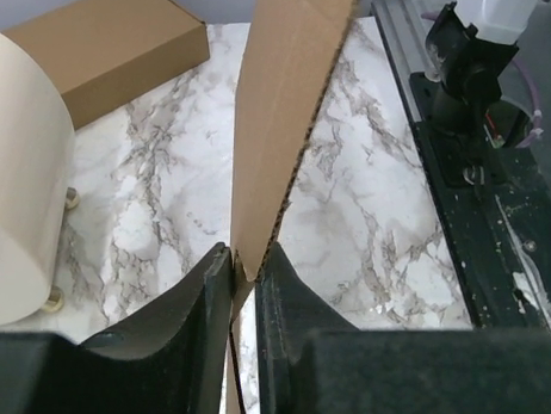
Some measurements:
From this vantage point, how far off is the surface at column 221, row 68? That's 67.1cm.
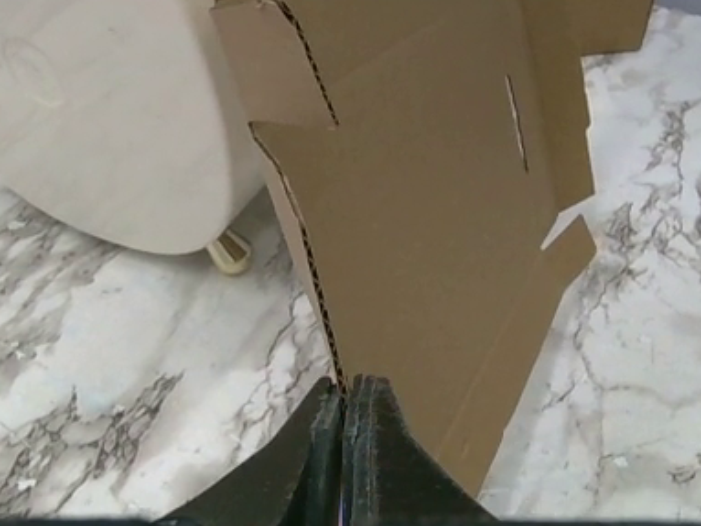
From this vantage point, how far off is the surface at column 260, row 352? That's 40.0cm.
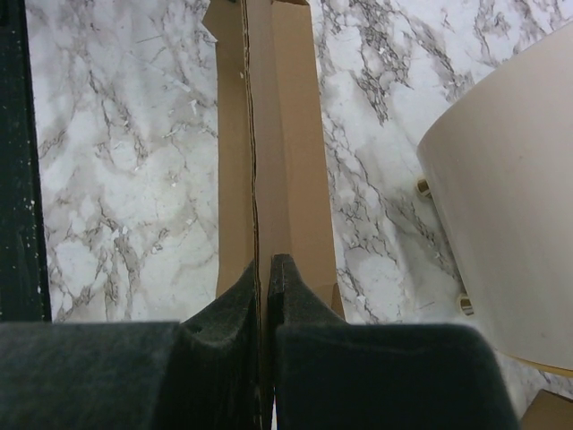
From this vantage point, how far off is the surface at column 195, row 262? That's 36.1cm.
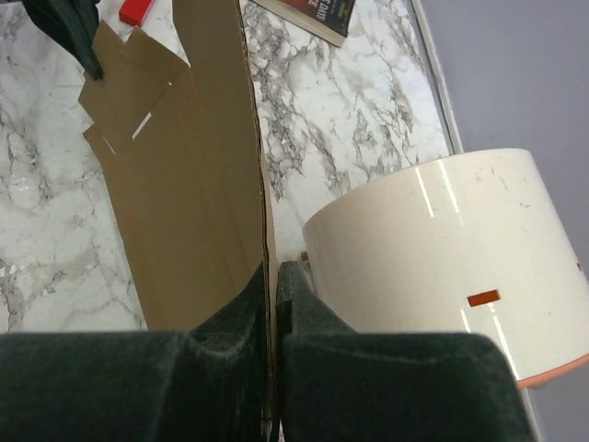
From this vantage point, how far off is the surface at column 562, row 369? That's 24.4cm.
